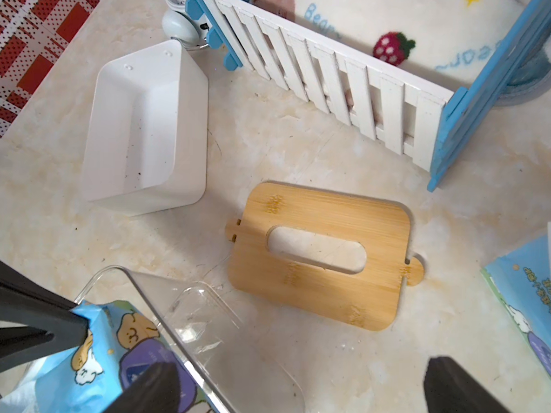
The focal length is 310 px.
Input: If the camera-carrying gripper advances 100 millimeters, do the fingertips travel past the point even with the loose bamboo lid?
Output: no
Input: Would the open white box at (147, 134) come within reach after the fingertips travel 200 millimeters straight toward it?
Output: no
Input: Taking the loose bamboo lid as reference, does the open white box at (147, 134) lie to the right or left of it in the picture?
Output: left
